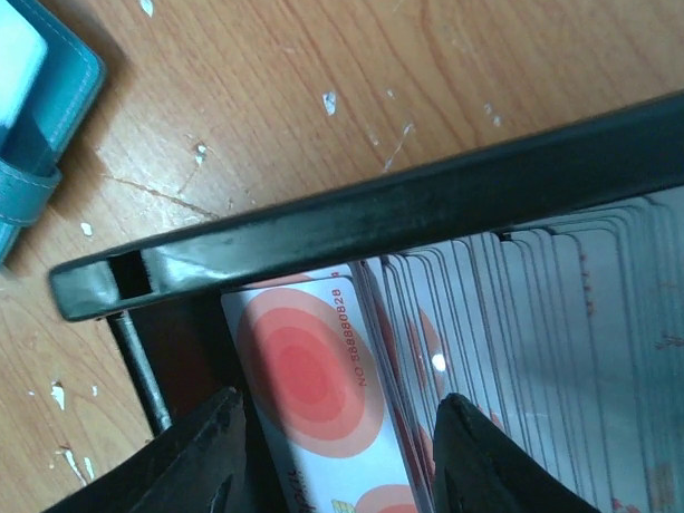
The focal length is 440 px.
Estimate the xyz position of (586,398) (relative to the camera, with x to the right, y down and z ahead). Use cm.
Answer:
(6.2, 3.6, 11.1)

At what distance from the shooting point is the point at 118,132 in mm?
148

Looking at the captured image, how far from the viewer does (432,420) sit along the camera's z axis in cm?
12.2

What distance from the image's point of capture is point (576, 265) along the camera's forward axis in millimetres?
106

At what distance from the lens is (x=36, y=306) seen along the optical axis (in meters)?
0.173

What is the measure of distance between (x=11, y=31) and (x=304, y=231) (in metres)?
0.138

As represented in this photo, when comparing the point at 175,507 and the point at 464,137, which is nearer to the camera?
the point at 175,507

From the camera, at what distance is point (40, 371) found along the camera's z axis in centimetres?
18.0

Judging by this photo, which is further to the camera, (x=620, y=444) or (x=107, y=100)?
(x=107, y=100)

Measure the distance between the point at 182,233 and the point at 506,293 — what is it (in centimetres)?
8.3

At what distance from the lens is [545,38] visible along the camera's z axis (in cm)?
11.5

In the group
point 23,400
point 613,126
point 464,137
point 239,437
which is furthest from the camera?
point 23,400

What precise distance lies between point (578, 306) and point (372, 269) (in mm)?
52

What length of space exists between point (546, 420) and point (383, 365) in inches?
1.76

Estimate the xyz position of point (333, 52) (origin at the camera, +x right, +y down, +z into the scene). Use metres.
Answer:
(-0.003, -0.059, 0.127)

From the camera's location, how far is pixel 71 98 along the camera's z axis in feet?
0.456

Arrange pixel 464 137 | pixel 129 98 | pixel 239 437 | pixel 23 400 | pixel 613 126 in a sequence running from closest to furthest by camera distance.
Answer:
pixel 613 126 < pixel 239 437 < pixel 464 137 < pixel 129 98 < pixel 23 400

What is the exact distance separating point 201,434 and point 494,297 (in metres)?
0.078

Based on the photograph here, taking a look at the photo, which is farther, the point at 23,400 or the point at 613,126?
the point at 23,400

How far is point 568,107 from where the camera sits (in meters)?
0.117

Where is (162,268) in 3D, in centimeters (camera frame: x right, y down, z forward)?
(-2.7, 0.2, 6.4)

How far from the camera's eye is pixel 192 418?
0.242 feet

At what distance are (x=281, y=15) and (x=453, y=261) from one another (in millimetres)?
88
